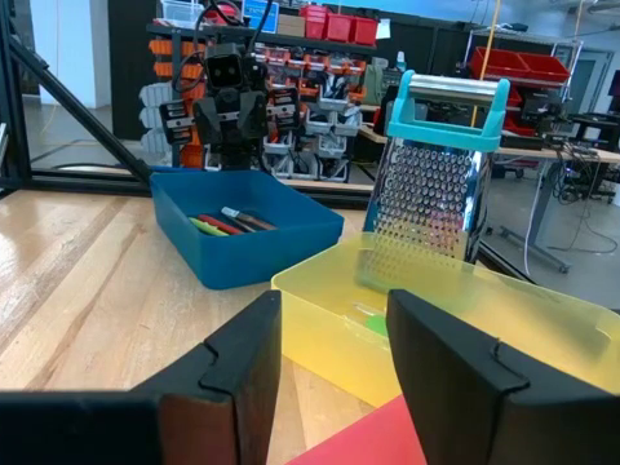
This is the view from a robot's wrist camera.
- Which horizontal and vertical shift centers the end effector on the yellow bin at x=556, y=327?
- 228 mm right; 155 mm down.
- Tell me how much farther the gripper must advance to line up with the yellow bin at x=556, y=327.
- 228 mm.
